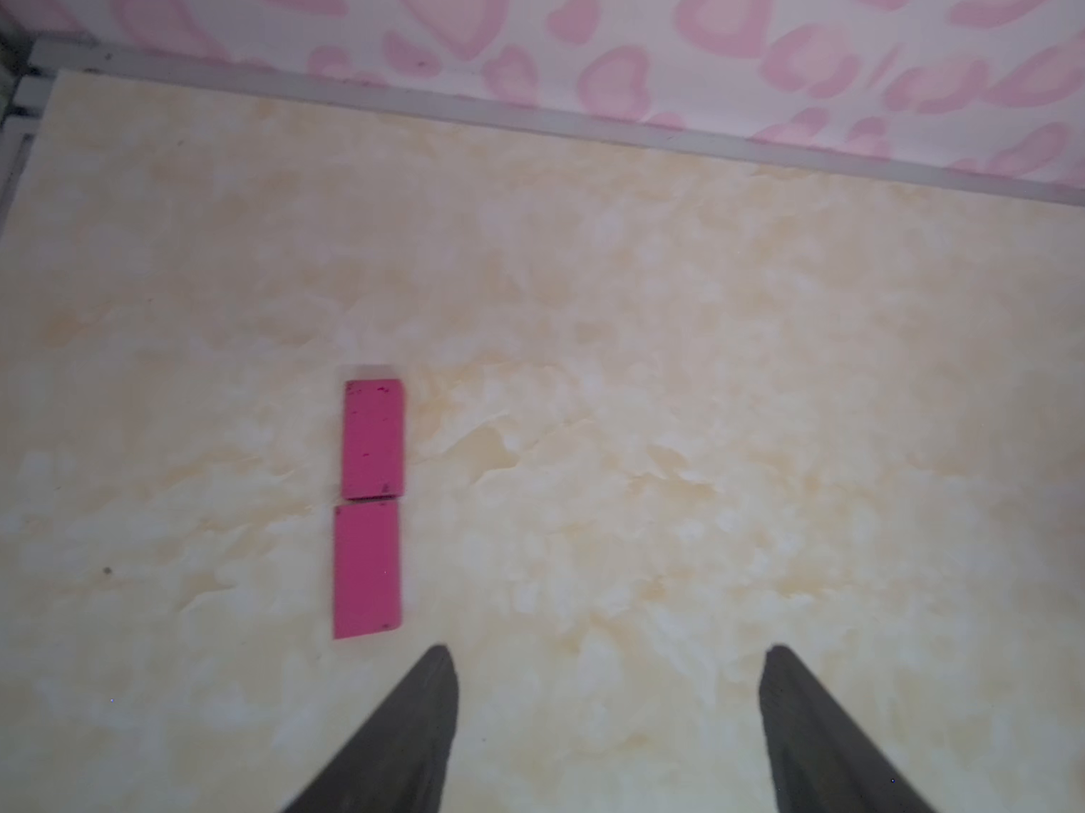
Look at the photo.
I need the width of the pink block @ column 364, row 521.
about 3.1cm
